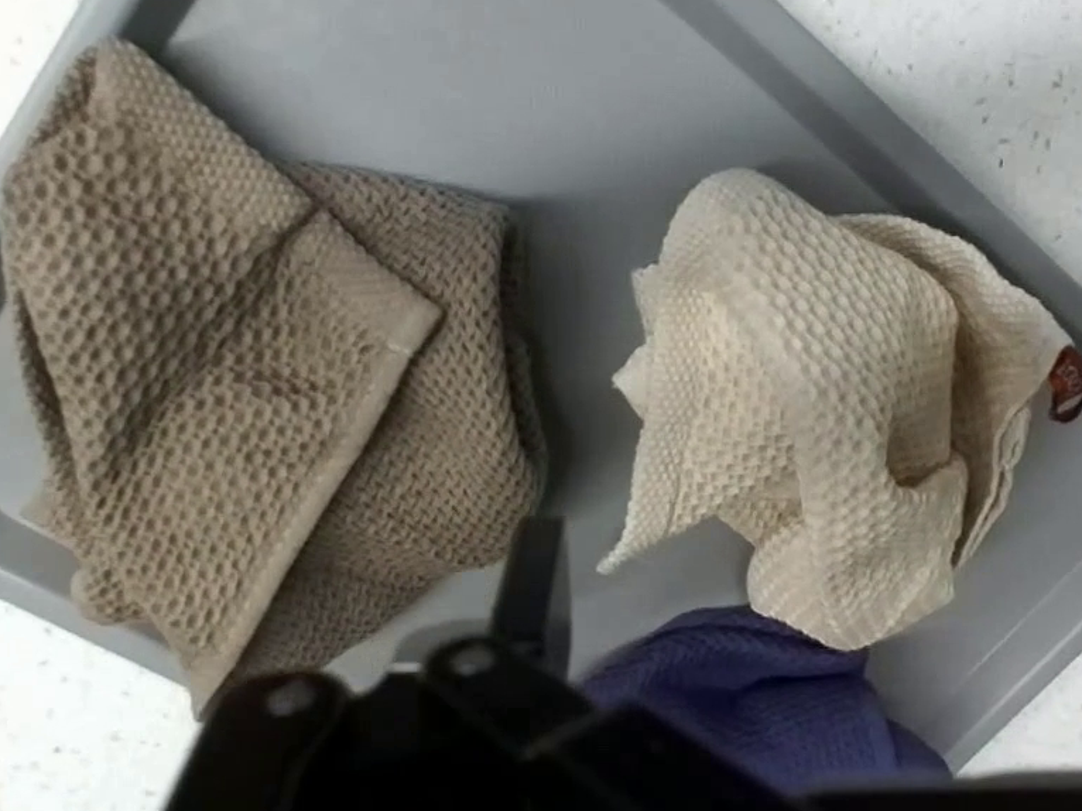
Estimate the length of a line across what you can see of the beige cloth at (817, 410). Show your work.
True size ≈ 14.2 cm
Edges: (753, 607), (882, 216)
Size in pixels = √((882 − 753)² + (607 − 216)²) = 412 px
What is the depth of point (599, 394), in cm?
36.2
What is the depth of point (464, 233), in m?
0.299
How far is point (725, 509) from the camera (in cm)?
36.9
